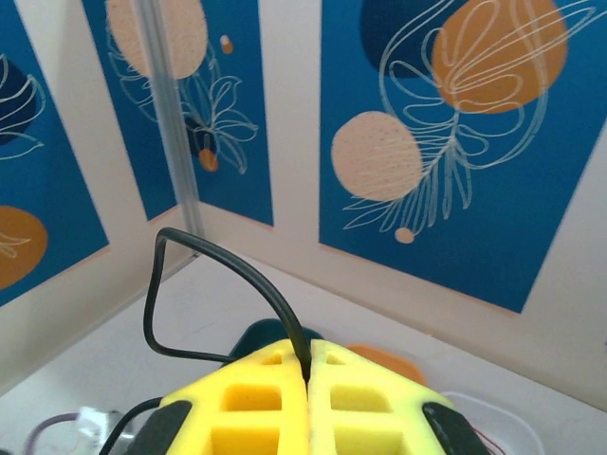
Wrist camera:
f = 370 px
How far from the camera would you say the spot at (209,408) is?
62 mm
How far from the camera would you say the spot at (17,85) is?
616 mm
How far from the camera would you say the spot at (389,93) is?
593 mm
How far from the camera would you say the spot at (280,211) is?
862 mm
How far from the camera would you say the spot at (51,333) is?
792 mm
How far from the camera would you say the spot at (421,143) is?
604 mm
